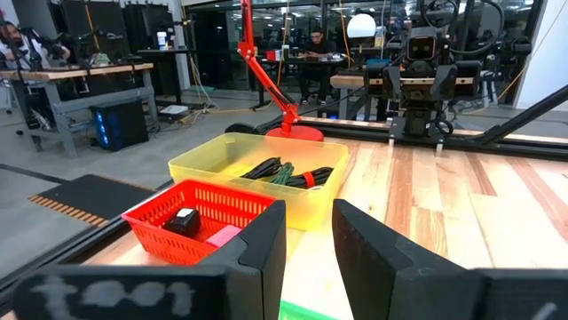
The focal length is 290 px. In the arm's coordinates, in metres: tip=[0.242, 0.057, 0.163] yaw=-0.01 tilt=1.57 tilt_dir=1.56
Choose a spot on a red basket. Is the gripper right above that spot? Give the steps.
Red basket: at (227, 205)
Spot straight below the gripper: below the picture
Gap right in the picture ≈ -0.090 m
Gap up in the picture ≈ 0.253 m
Picture right, in the arm's axes = (cos(yaw), sin(yaw)) = (cos(-0.01), sin(-0.01)) = (1.000, -0.010)
Picture up, in the arm's axes = (-sin(yaw), cos(yaw)) = (0.010, 1.000)
Move = gap right × picture right + gap up × picture up = -0.090 × (1.000, -0.010) + 0.253 × (0.010, 1.000) = (-0.087, 0.254) m
Goal = tip + move = (0.242, 0.057) + (-0.087, 0.254) = (0.155, 0.311) m
Distance to move = √((-0.087)² + 0.254²) = 0.268 m
Lined up (within 0.02 m)? 0.268 ≥ 0.02, so no
